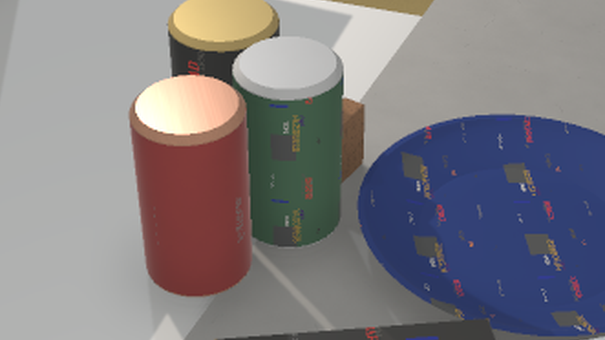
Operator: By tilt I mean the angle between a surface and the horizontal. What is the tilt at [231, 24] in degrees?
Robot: 0°
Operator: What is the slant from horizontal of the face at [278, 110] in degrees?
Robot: 90°
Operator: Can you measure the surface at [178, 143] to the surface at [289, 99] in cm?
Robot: 7.3 cm
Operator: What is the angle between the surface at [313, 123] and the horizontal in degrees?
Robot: 90°
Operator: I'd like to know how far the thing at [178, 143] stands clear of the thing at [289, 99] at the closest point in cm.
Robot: 0.5 cm
